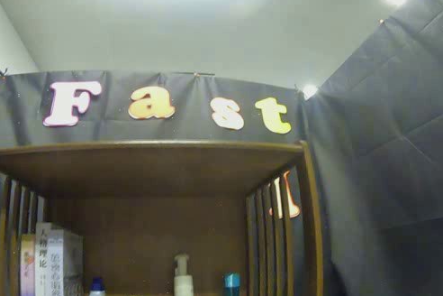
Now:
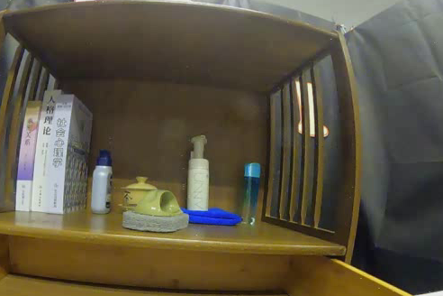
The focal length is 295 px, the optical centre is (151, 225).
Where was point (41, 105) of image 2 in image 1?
[35, 238]
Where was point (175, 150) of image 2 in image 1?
[162, 258]
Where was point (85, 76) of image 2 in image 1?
[72, 196]
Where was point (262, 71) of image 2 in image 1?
[235, 181]
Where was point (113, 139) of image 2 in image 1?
[104, 255]
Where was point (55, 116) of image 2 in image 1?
[49, 251]
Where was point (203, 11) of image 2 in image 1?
[170, 148]
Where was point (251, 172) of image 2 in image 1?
[231, 283]
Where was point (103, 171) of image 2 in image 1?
[98, 295]
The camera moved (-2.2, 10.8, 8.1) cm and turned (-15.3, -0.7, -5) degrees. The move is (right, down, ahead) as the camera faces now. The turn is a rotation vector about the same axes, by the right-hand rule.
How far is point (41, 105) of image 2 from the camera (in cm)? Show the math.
Same point in image 1: (35, 238)
Lens distortion: too large to triangulate
Depth ≈ 48.0 cm
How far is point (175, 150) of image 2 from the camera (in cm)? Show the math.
Same point in image 1: (162, 258)
Lens distortion: too large to triangulate
Depth ≈ 66.1 cm
